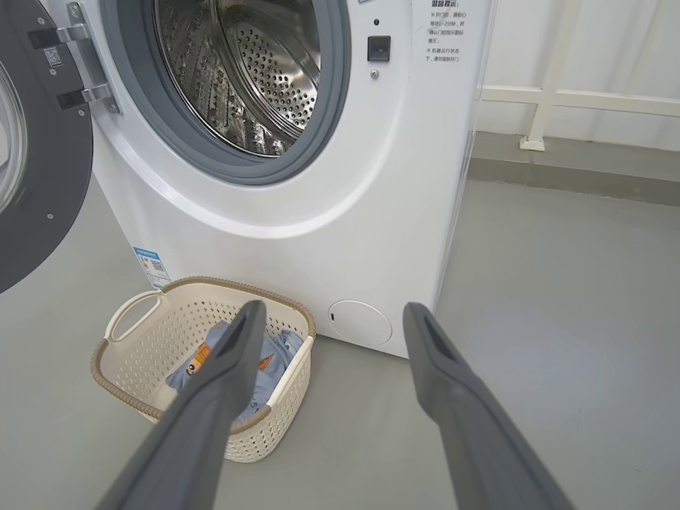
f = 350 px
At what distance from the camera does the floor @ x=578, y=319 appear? 641 mm
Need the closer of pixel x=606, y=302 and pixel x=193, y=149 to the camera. pixel x=193, y=149
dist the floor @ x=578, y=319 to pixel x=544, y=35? 771 mm
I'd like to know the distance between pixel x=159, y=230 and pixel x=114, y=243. 403 mm
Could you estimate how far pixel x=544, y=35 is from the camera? 943 mm
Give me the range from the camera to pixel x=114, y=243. 880 mm
